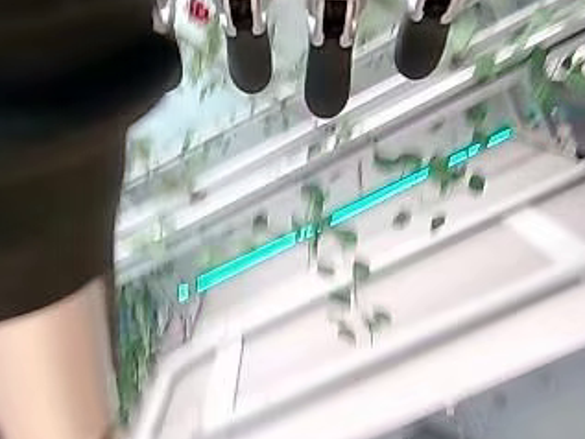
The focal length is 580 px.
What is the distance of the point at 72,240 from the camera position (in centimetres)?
7.3

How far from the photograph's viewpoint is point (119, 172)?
0.076m

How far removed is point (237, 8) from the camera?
0.166 m

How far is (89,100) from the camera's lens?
0.196ft

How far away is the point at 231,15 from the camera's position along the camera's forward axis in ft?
0.549

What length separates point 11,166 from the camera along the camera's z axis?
5.9cm

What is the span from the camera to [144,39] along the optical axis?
0.208ft

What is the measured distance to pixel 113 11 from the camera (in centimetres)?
5.7

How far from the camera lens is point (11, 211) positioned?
0.066 metres
